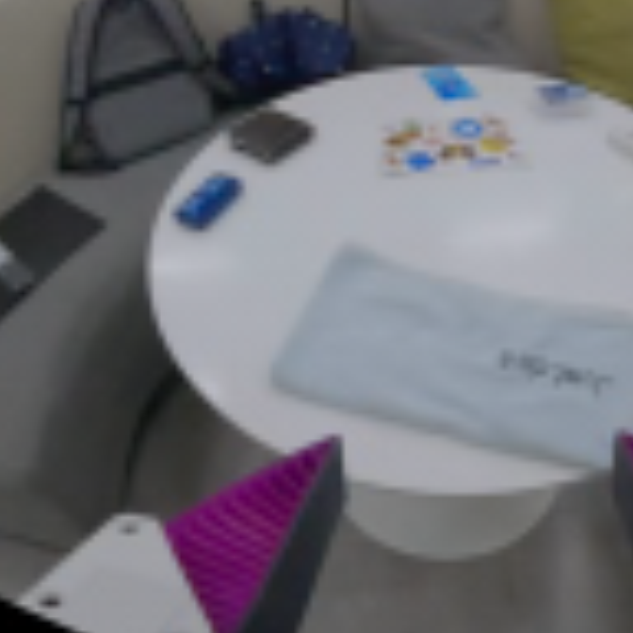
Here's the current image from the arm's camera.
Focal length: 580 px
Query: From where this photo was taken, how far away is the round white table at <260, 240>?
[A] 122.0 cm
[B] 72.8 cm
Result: B
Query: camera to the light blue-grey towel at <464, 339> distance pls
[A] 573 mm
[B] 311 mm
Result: A
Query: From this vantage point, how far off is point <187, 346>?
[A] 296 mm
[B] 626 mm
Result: B
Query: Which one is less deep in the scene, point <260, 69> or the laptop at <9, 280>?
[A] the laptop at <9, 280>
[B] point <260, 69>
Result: A
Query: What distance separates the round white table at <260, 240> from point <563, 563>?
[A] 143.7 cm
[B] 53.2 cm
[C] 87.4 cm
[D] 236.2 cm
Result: C
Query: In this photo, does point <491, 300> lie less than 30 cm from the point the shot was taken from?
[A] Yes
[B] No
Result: B
